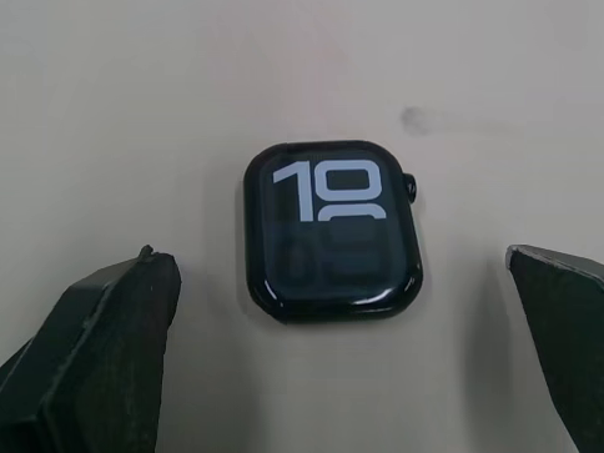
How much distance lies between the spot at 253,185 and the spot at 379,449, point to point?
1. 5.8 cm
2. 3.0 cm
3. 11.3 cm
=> 1. 5.8 cm
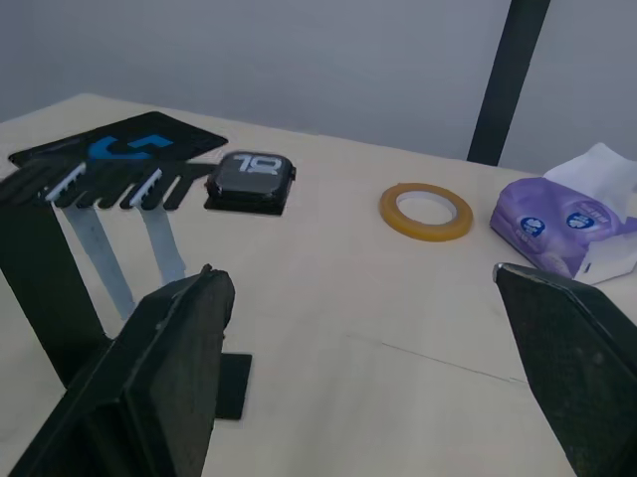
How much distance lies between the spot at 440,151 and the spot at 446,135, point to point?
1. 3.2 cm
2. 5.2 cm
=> 1. 3.2 cm
